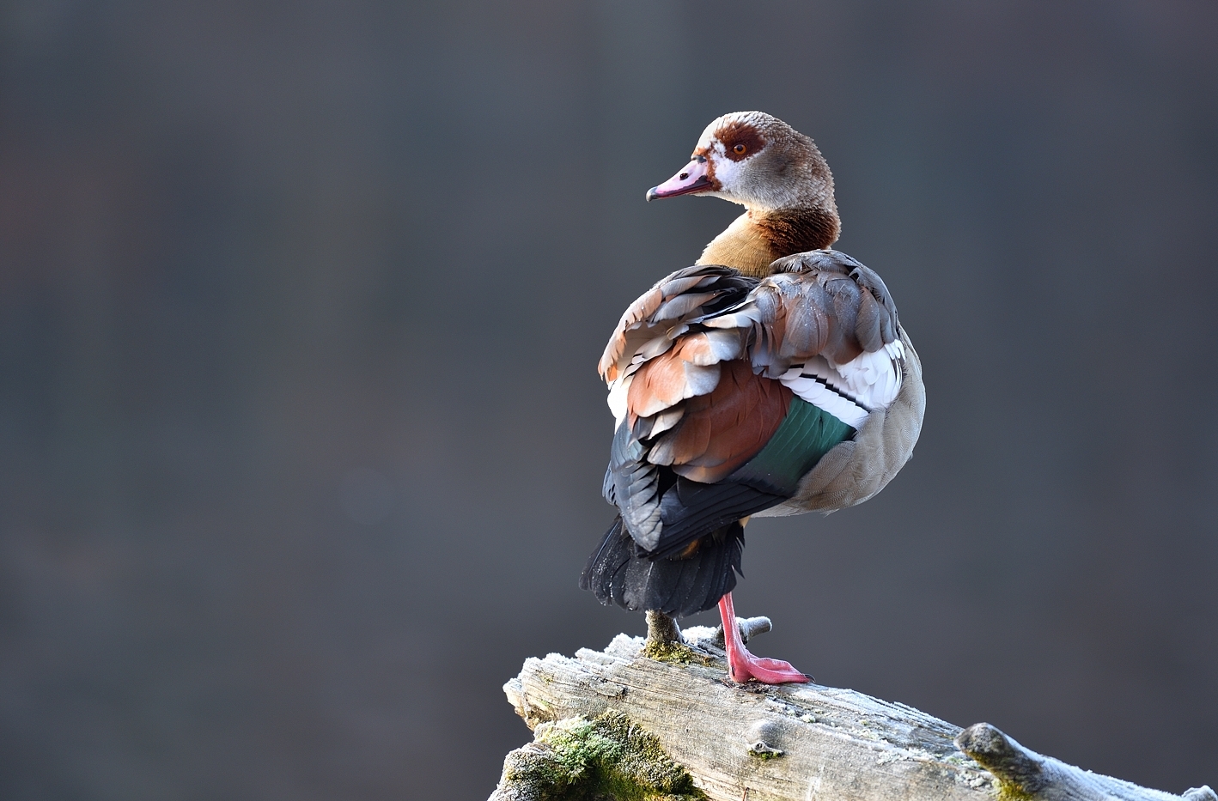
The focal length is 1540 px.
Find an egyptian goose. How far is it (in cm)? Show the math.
Position in the image: (746, 384)
Edge pixels: (692, 612), (809, 140)
Apparent size = sqrt((809 - 692)^2 + (612 - 140)^2) = 486 px
True size ≈ 35.0 cm
Depth = focal length * true size / apparent size = 1540 * 35.0 / 486 = 110.9 cm
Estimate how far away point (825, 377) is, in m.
1.112
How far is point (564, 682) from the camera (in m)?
1.205
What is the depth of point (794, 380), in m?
1.090
